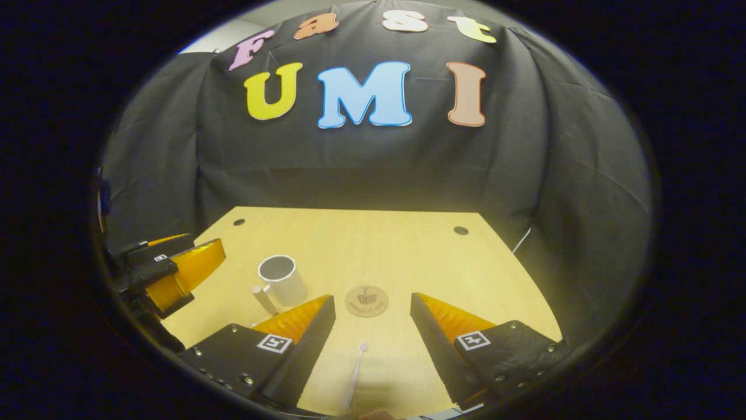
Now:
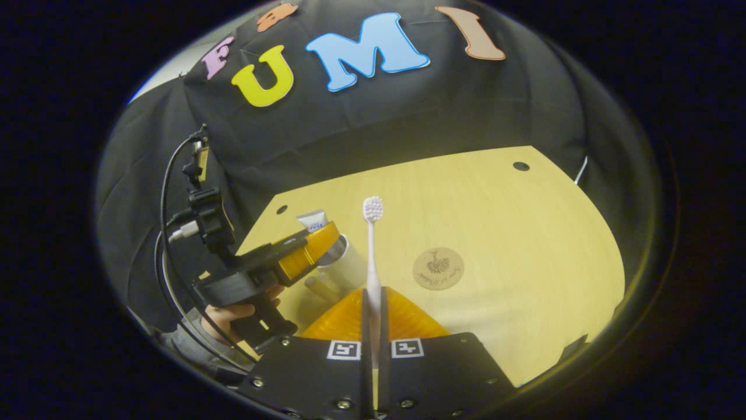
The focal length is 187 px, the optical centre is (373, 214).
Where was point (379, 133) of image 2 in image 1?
[346, 177]
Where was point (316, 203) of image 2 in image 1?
[273, 226]
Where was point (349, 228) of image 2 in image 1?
[297, 254]
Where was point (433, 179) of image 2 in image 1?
[379, 228]
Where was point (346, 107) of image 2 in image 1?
[326, 145]
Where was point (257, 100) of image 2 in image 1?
[256, 110]
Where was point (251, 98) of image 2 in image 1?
[251, 106]
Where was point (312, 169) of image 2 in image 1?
[277, 193]
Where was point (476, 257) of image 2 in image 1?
[399, 297]
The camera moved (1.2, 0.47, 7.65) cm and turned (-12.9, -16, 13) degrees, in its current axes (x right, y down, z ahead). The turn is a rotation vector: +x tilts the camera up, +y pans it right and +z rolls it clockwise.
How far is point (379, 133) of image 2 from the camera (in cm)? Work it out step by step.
Same point in image 1: (346, 177)
Lens distortion: too large to triangulate
Depth by eye ≈ 60.1 cm
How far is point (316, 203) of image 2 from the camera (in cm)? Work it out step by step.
Same point in image 1: (273, 226)
Lens distortion: too large to triangulate
Depth by eye ≈ 63.1 cm
